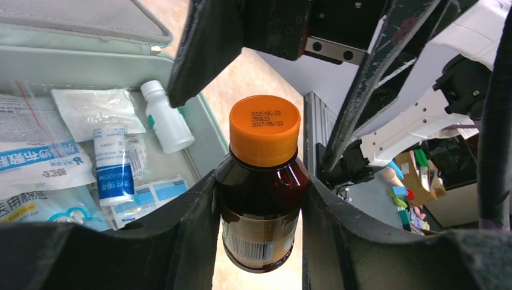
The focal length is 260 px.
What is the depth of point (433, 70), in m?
0.72
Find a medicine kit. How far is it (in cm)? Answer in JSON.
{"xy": [80, 46], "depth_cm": 26.5}
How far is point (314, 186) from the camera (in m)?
0.12
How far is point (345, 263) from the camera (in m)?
0.07
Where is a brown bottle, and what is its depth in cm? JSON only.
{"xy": [260, 173], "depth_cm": 10.5}
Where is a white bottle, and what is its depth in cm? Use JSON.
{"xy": [166, 119], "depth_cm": 34.6}
